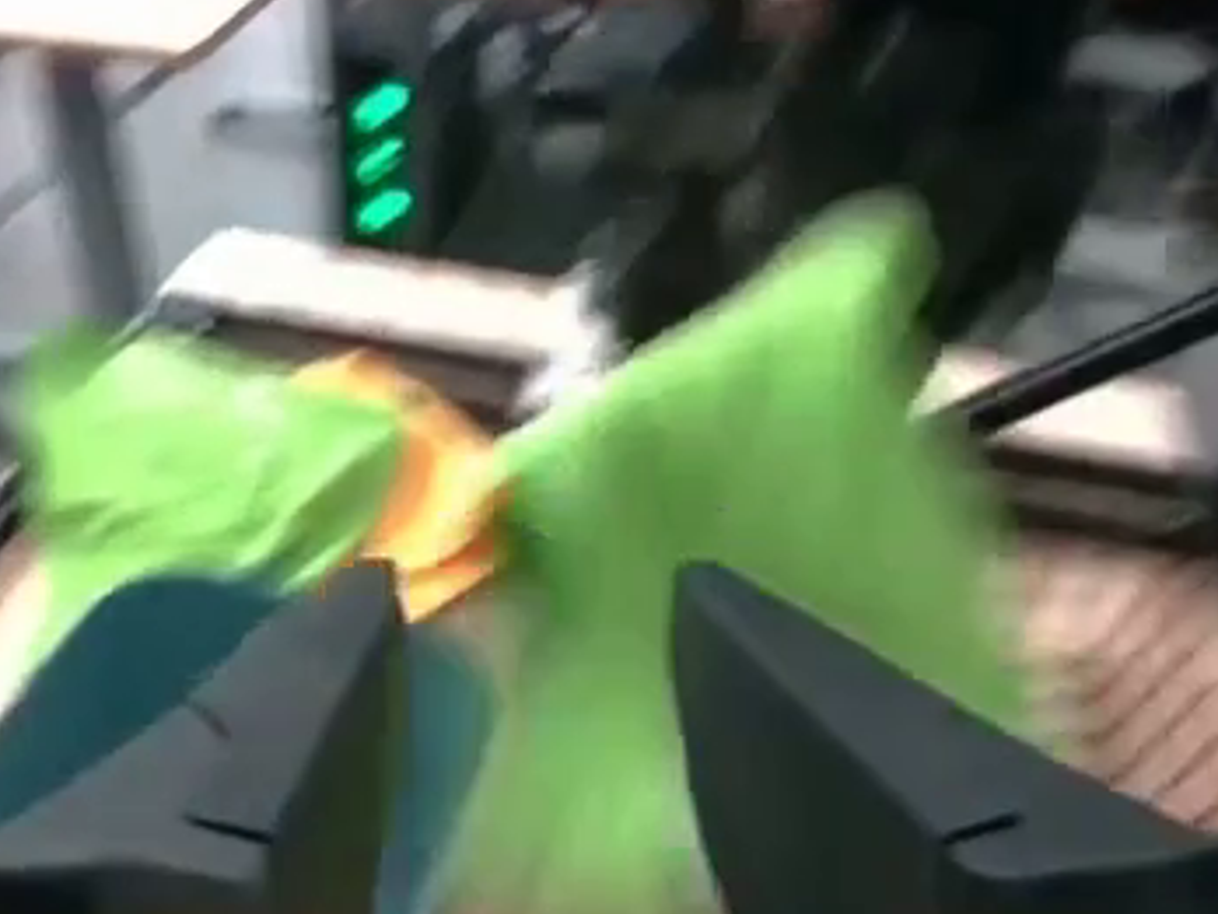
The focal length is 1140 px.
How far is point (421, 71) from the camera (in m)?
2.250
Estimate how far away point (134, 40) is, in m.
1.449
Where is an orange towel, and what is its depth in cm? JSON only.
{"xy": [432, 537], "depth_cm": 69.9}
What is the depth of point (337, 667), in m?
0.081
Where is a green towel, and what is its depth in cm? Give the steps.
Position in the image: (208, 471)
Endpoints: (25, 495), (389, 478)
Span in pixels = sqrt((389 - 25)**2 + (495 - 478)**2) = 364 px
Real span ~ 22.6 cm
Distance = focal length * real span / span in pixels = 1140 * 22.6 / 364 = 70.8 cm
